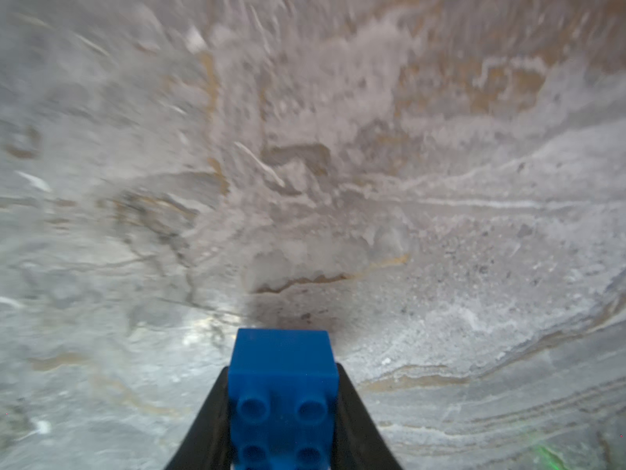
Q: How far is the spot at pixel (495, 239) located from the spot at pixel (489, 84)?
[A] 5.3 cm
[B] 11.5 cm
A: A
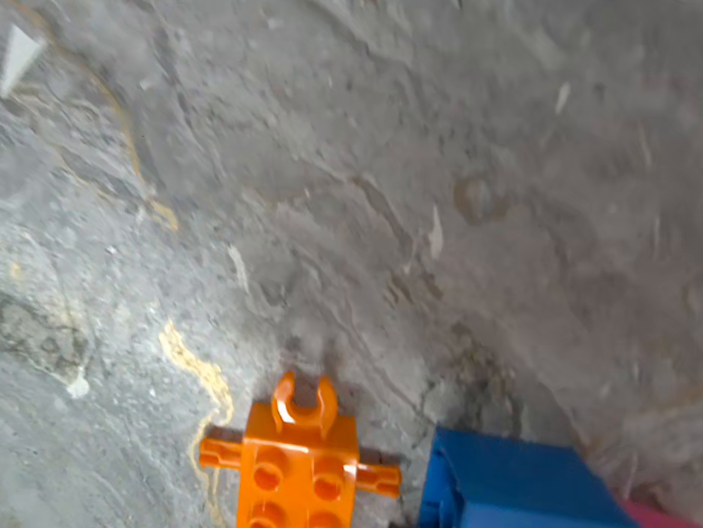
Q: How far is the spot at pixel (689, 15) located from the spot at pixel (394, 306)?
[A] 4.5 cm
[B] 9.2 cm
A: B
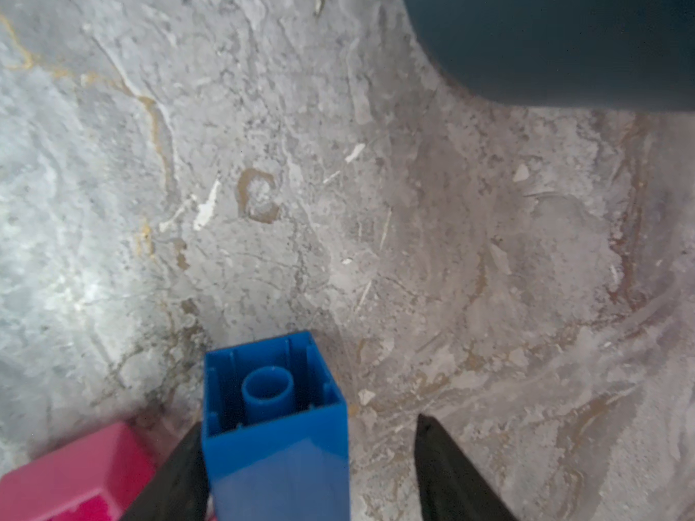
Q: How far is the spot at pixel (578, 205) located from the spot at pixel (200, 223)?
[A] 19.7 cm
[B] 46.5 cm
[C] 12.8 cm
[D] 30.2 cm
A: C
